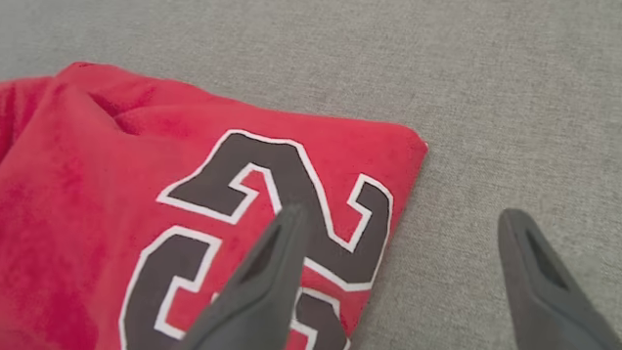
Estimate depth: the garment seen at (64, 227).
Answer: Close to 8 inches.
Guess how far point (456, 108) is from the lens.
Answer: Estimated at 8 inches.
What's the range from the camera to point (245, 281)?
Answer: Close to 3 inches.
